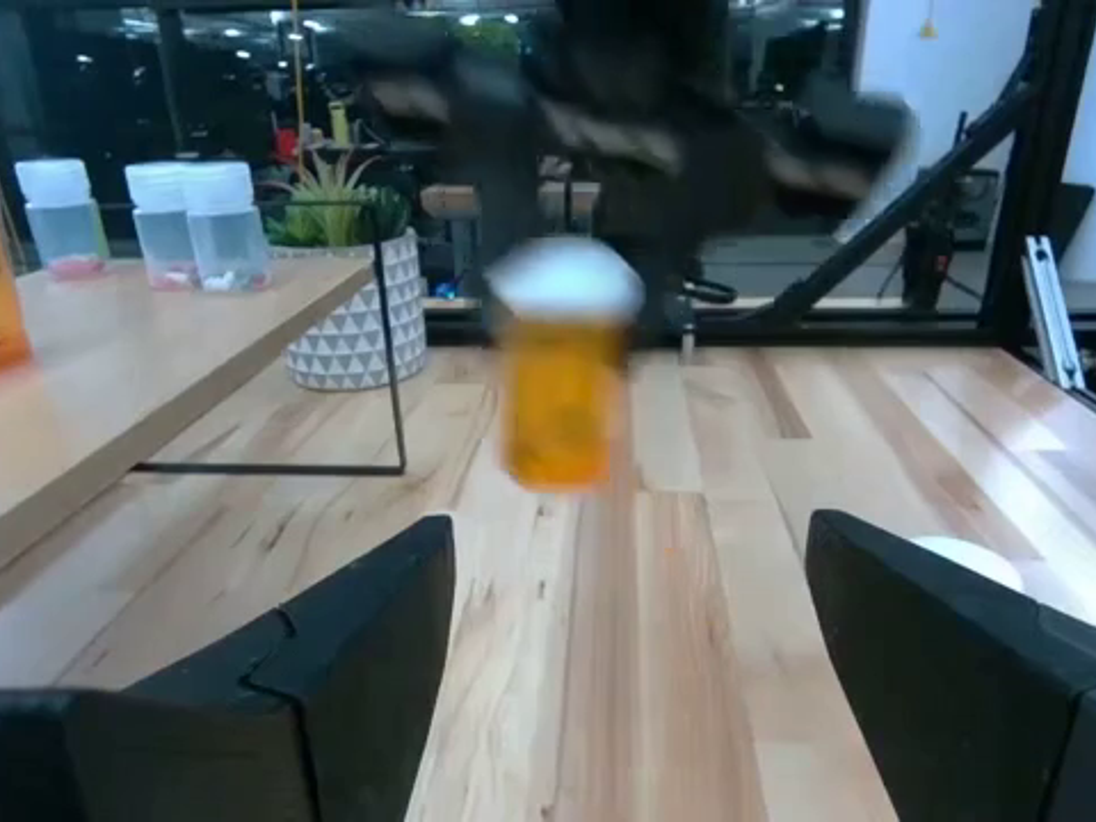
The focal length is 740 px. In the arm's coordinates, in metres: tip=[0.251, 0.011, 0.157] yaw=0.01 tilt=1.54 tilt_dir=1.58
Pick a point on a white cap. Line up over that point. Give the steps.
White cap: pixel (49, 179)
Spot straight below the gripper: below the picture
Error right in the picture ~ -0.273 m
Error up in the picture ~ 0.298 m
Picture right, in the arm's axes = (cos(yaw), sin(yaw)) = (cos(0.01), sin(0.01)) = (1.000, 0.010)
Picture up, in the arm's axes = (-sin(yaw), cos(yaw)) = (-0.010, 1.000)
Move = error right * picture right + error up * picture up = -0.273 * (1.000, 0.010) + 0.298 * (-0.010, 1.000) = (-0.276, 0.295) m
Goal = tip + move = (0.251, 0.011) + (-0.276, 0.295) = (-0.025, 0.306) m
Length of the move = sqrt((-0.276)**2 + 0.295**2) = 0.404 m
Lined up before moving (within 0.02 m)? 0.404 >= 0.02, so no
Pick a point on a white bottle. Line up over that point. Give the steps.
White bottle: pixel (227, 236)
Spot straight below the gripper: below the picture
Error right in the picture ~ -0.178 m
Error up in the picture ~ 0.280 m
Picture right, in the arm's axes = (cos(yaw), sin(yaw)) = (cos(0.01), sin(0.01)) = (1.000, 0.010)
Picture up, in the arm's axes = (-sin(yaw), cos(yaw)) = (-0.010, 1.000)
Move = error right * picture right + error up * picture up = -0.178 * (1.000, 0.010) + 0.280 * (-0.010, 1.000) = (-0.181, 0.278) m
Goal = tip + move = (0.251, 0.011) + (-0.181, 0.278) = (0.070, 0.289) m
Length of the move = sqrt((-0.181)**2 + 0.278**2) = 0.332 m
Lined up before moving (within 0.02 m)? 0.332 >= 0.02, so no
